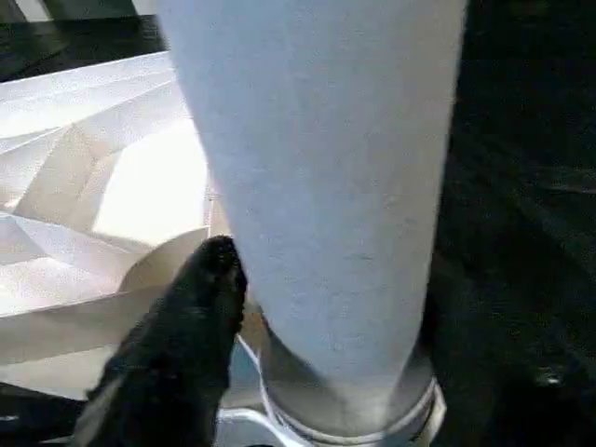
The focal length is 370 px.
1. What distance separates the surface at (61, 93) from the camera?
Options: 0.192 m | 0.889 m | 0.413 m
0.413 m
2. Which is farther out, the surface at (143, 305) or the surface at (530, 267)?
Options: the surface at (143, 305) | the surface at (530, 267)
the surface at (530, 267)
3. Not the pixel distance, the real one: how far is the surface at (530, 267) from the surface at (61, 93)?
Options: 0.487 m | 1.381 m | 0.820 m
0.487 m
